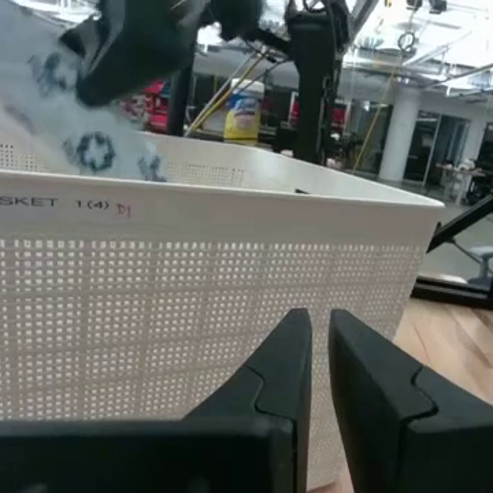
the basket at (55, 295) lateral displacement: Left 3.5 inches.
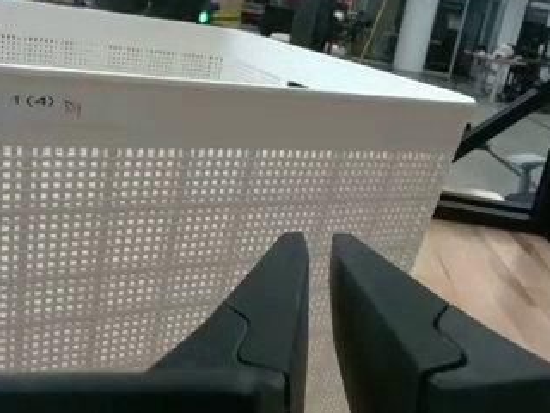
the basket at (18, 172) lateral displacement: Left 3.2 inches.
